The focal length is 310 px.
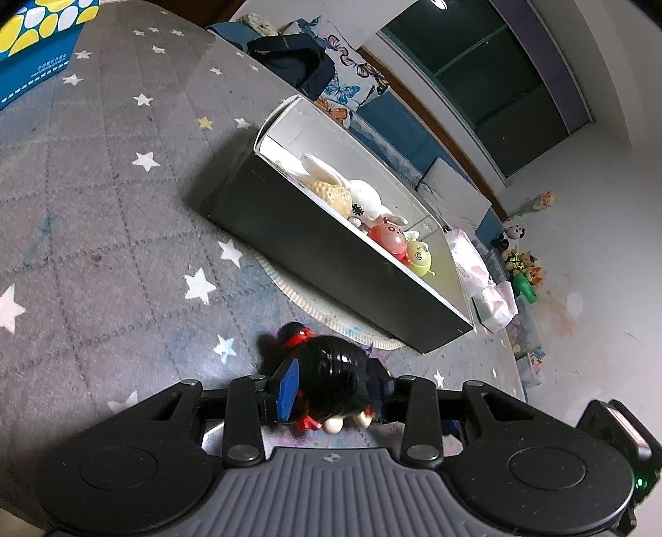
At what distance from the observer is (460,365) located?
1.352 feet

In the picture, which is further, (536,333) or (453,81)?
(453,81)

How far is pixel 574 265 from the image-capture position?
1861mm

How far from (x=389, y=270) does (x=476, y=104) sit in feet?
9.62

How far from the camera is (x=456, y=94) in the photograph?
7.243 ft

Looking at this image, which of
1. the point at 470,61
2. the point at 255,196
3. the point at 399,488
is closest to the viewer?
the point at 399,488

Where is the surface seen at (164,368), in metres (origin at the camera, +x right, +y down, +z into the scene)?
(-0.093, 0.043, 0.147)

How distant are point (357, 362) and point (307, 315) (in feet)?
0.32

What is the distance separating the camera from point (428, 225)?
42.9 centimetres

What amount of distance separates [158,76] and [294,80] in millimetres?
1033

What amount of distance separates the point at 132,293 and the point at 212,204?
4.24 inches

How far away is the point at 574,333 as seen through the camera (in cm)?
168.6

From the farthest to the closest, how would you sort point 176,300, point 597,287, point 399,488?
point 597,287, point 176,300, point 399,488

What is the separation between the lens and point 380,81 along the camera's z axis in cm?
143.3

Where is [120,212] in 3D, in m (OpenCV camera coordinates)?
(-0.142, -0.052, 0.164)

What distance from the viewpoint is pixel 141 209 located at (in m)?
0.18

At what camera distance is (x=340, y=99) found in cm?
139.2

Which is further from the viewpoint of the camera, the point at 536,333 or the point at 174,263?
the point at 536,333

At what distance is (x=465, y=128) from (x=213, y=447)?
288.9 centimetres

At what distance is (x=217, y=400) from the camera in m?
0.09

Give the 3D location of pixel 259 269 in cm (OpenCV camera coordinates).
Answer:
(-5.8, -1.6, 23.3)

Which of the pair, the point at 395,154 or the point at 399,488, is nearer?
the point at 399,488

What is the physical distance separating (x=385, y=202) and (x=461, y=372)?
0.868 feet
